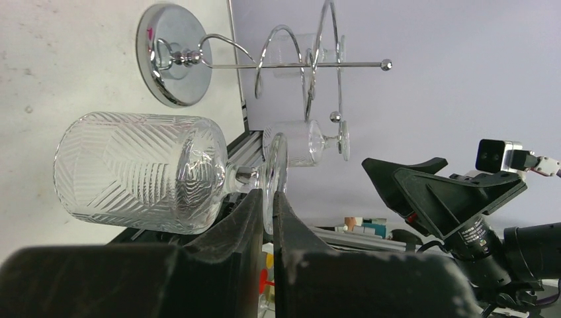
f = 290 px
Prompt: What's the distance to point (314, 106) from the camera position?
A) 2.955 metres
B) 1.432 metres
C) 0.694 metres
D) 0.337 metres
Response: C

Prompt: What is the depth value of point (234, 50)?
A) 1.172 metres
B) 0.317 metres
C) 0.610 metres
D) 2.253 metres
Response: C

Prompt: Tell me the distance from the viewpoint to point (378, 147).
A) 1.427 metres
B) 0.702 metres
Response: B

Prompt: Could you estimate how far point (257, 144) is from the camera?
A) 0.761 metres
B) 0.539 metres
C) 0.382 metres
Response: A

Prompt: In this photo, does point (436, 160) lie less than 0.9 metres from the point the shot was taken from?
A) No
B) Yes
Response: B

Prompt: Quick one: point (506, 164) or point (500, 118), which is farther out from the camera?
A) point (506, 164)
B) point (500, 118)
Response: B

